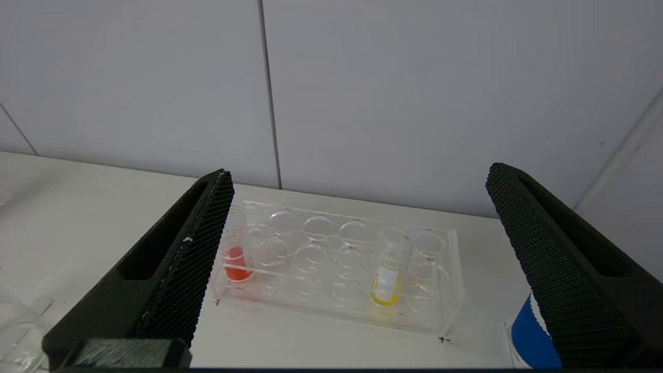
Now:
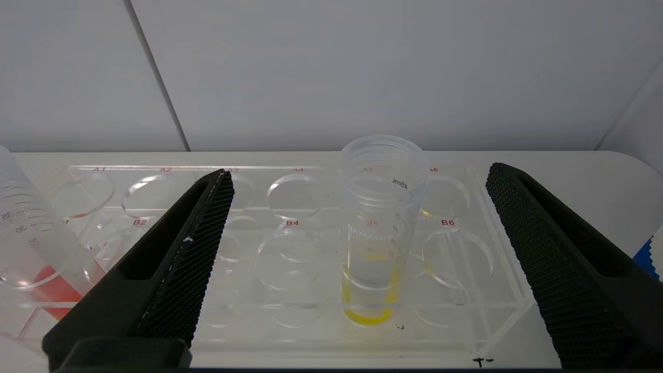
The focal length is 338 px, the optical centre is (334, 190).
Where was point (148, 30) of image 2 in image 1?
[274, 121]
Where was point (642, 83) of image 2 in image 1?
[583, 183]
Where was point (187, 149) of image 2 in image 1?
[279, 187]
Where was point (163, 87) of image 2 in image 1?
[273, 150]
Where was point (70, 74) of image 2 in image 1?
[222, 137]
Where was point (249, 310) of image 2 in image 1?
[316, 289]
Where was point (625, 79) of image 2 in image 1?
[571, 179]
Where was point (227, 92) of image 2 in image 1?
[311, 157]
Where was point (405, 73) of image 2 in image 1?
[423, 160]
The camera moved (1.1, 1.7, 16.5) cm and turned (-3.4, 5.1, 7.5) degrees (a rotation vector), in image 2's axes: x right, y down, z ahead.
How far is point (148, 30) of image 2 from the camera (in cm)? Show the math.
In image 1: (274, 121)
Lens distortion: small
With the camera's turn undone = (274, 121) rotated by (3.4, -5.1, -7.5) degrees = (231, 109)
Disparity in x = 231 − 148 = 83 px
Pixels from centre = 231 − 334 = -103 px
Depth = (focal length × move right − pixels from centre × move ahead) / disparity = (338 × 1.1 − (-103) × 16.5) / 83 = (371.8 − (-1699.5)) / 83 = 2071.3 / 83 = 25.0 cm
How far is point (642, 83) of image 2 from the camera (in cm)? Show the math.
In image 1: (583, 183)
Lens distortion: small
With the camera's turn undone = (583, 183) rotated by (3.4, -5.1, -7.5) degrees = (537, 135)
Disparity in x = 537 − 642 = -105 px
Pixels from centre = 537 − 334 = 203 px
Depth = (focal length × move right − pixels from centre × move ahead) / disparity = (338 × 1.1 − 203 × 16.5) / (-105) = (371.8 − 3349.5) / (-105) = -2977.7 / (-105) = 28.4 cm
